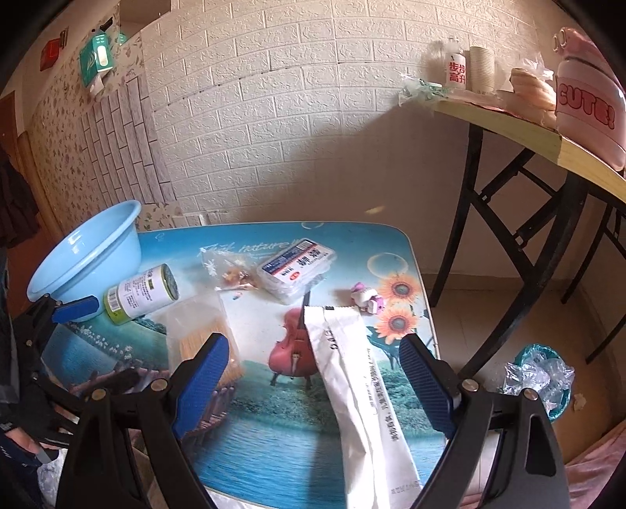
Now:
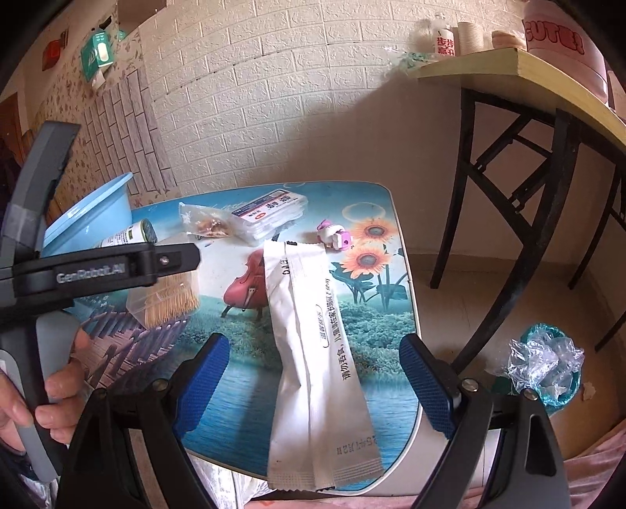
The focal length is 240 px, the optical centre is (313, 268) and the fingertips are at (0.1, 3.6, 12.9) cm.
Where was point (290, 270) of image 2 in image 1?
[338, 345]
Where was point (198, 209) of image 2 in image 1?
[221, 256]
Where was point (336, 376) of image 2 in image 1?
[386, 438]
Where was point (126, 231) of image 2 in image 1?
[145, 279]
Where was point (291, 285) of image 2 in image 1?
[342, 362]
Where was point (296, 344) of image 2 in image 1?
[357, 418]
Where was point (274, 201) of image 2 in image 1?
[303, 256]
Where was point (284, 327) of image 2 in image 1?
[344, 404]
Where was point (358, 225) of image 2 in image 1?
[384, 282]
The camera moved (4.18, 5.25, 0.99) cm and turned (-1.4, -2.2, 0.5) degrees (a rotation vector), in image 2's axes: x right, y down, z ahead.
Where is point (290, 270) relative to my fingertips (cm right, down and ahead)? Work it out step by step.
In image 1: (338, 345)
Lens distortion: small
Corrected for the turn = (338, 345) rotated by (1.4, 2.2, -0.5) degrees = (348, 339)
Shift in y = 339 - 270 = 69 px
Pixels from centre = 339 - 268 = 71 px
Depth = (focal length · move down - pixels from centre · move ahead) / shift = (240 · 5.25 - 71 · 0.99) / 69 = (1260 - 70.29) / 69 = 1189.71 / 69 = 17.2 cm
Right of the camera = (x - centre x) · depth / focal length = (290 - 313) · 17.2 / 240 = -1.6 cm
Down from the camera = (y - centre y) · depth / focal length = (270 - 268) · 17.2 / 240 = 0.1 cm
From the fingertips = (right, down, depth) - fingertips = (-1.6, 0.1, 17.2) - (0.1, 3.6, 12.9) = (-1.7, -3.5, 4.3) cm
Between the fingers? no
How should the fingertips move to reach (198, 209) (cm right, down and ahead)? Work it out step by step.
In image 1: (221, 256)
Lens distortion: too large to triangulate
Estimated depth ≈ 25.9 cm
Right of the camera ≈ -13.9 cm
Down from the camera ≈ -7.2 cm
From the fingertips = (right, down, depth) - fingertips = (-13.9, -7.2, 25.9) - (0.1, 3.6, 12.9) = (-14.0, -10.8, 13.0) cm
Between the fingers? no
